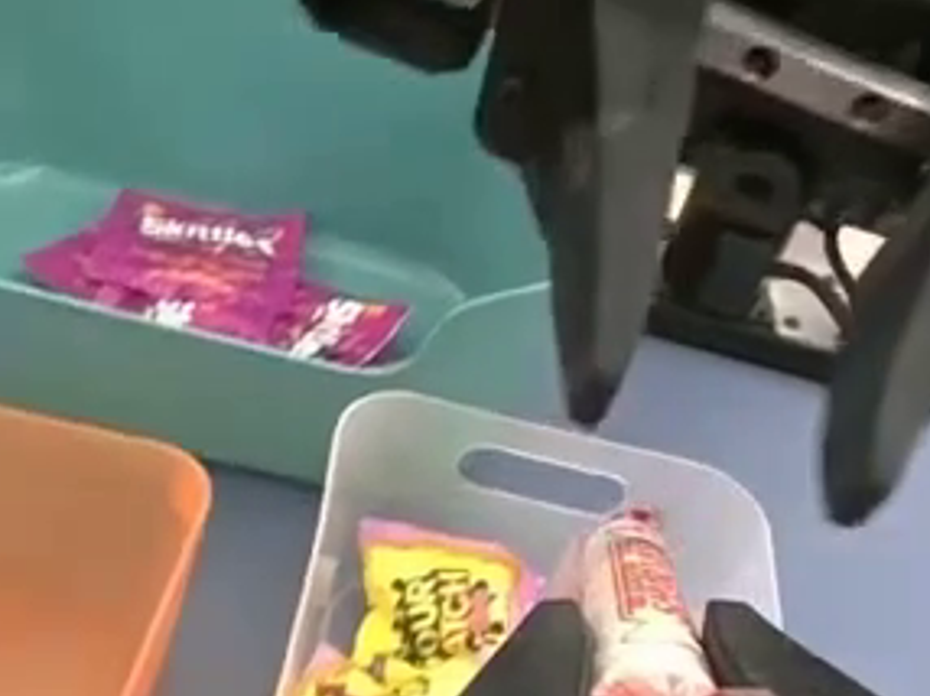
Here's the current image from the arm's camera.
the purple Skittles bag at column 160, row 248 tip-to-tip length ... 8.5 cm
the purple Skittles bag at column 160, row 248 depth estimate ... 45.3 cm
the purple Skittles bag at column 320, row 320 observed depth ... 44.5 cm
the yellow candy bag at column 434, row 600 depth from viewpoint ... 34.2 cm
